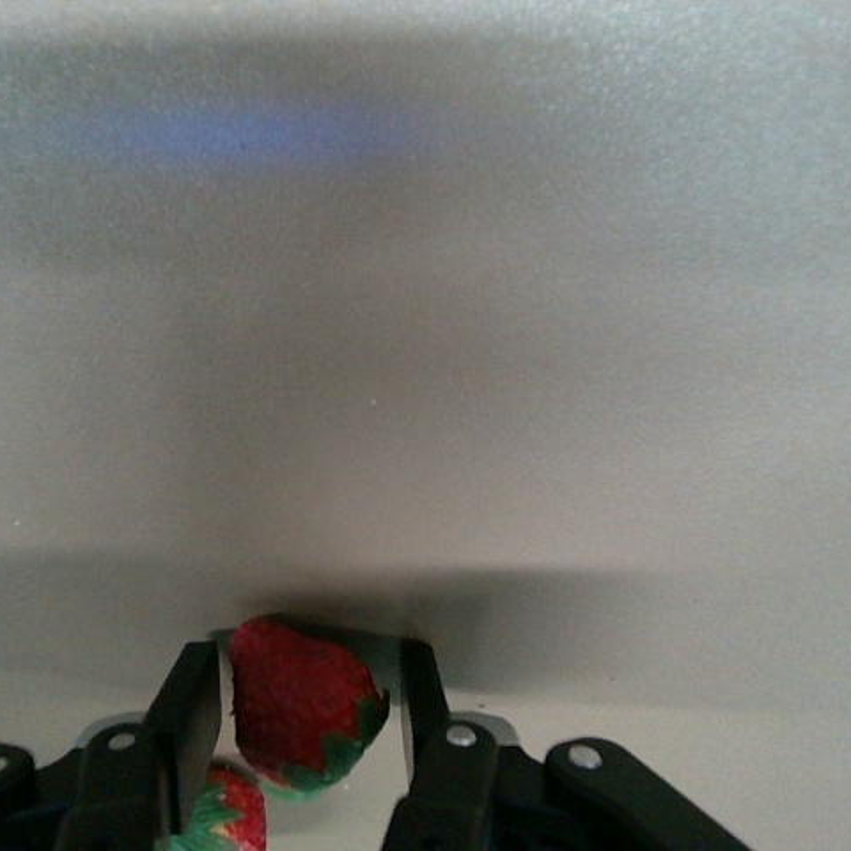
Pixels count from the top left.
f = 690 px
1. Before the grasp: does the red strawberry at (x=309, y=708) fit within a 10 millimeters grip aperture? True or false?
false
